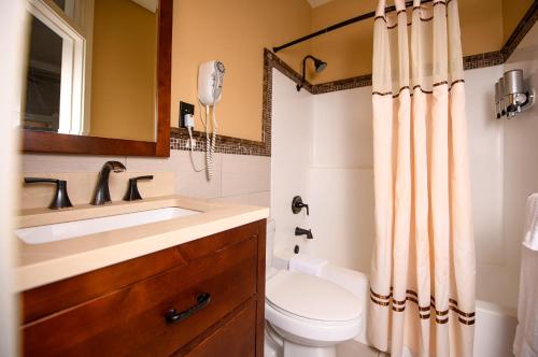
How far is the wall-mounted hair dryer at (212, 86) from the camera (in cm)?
104.7
